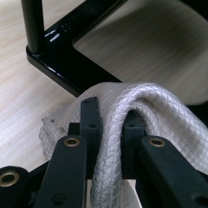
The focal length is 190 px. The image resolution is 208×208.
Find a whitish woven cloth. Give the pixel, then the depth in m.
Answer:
[145, 114], 0.093 m

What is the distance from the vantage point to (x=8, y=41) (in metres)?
0.20

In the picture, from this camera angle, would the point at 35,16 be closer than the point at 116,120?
No

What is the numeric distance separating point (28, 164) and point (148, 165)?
11.9cm

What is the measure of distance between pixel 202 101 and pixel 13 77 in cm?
20.2

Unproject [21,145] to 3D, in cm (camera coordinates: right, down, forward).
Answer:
(-7.1, 3.6, 15.4)

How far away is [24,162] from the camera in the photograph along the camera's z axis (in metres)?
0.15

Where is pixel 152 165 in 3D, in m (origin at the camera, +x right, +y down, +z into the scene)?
(0.016, 0.020, 0.062)

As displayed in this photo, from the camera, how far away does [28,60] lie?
0.619 feet

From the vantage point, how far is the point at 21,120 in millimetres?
164

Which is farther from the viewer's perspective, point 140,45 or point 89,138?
point 140,45

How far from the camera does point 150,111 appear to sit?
0.09m

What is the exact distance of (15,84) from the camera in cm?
17.6

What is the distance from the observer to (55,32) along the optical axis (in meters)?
0.20

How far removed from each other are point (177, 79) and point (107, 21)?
4.43 inches

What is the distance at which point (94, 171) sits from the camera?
77 mm

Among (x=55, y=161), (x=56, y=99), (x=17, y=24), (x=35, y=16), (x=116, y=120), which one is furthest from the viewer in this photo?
(x=17, y=24)

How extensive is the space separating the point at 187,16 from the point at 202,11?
0.03 m
